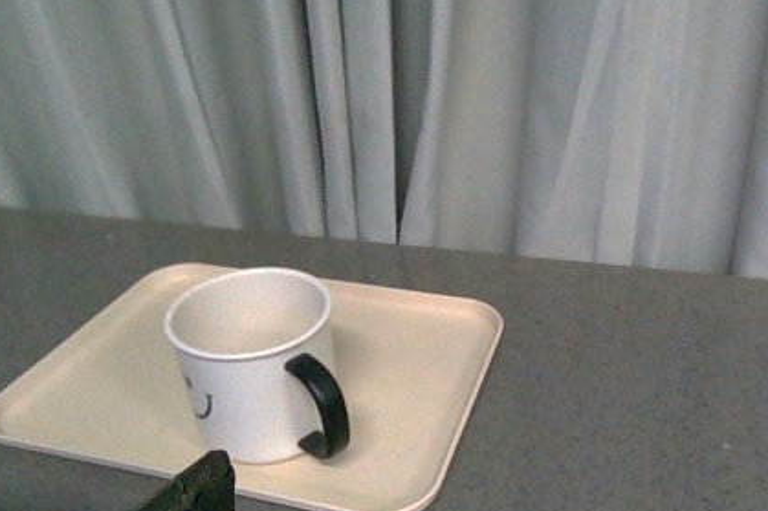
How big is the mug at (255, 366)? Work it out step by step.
Real size ≈ 12.2 cm
Endpoints: (241, 271), (269, 462)
Size in pixels = √((269 - 241)² + (462 - 271)²) = 193 px
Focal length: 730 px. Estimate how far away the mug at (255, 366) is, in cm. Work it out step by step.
Distance from the camera = focal length · real size / size in pixels = 730 · 12.2 / 193 = 46.1 cm
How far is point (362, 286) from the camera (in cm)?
61.4
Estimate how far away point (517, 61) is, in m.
0.59
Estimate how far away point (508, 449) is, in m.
0.46
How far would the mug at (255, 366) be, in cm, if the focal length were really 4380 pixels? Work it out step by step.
Distance from the camera = focal length · real size / size in pixels = 4380 · 12.2 / 193 = 276.9 cm
